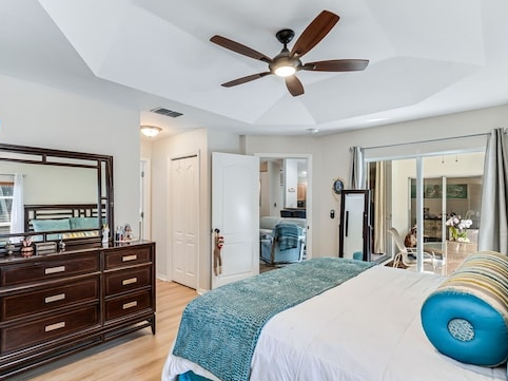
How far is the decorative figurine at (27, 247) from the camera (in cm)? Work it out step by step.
Opposite edges: (27, 235), (27, 256)
True size ≈ 17.0 cm
Size in the image = 256 − 235 = 21 px
Focal length ≈ 300 px
Distance from the camera = focal length × true size / size in the image = 300 × 17.0 / 21 = 242.9 cm
